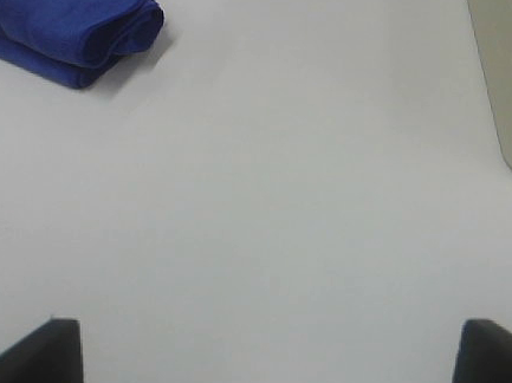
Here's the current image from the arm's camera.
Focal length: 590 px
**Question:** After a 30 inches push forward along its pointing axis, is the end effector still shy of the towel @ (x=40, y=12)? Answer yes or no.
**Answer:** No.

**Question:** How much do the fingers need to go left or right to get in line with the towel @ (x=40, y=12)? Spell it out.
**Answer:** Six inches left.

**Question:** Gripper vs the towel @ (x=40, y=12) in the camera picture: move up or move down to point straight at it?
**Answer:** Up.

